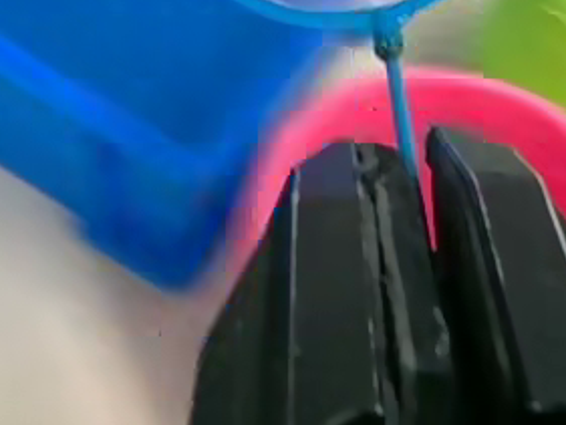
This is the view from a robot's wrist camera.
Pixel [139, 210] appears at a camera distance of 258 mm.
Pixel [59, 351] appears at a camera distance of 264 mm.
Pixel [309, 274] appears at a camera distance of 64 mm.
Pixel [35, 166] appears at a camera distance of 278 mm.
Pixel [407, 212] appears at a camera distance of 73 mm.
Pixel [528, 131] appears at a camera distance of 244 mm.
